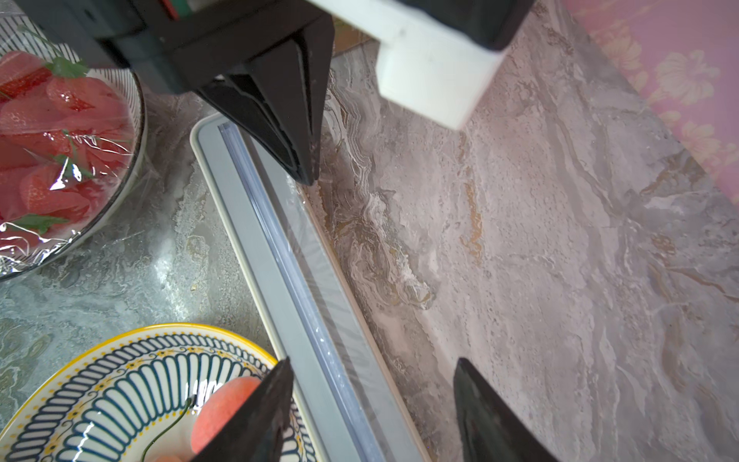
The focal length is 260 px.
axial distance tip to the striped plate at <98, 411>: 0.043 metres
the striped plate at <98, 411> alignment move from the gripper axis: 0.189 metres left and 0.099 metres down
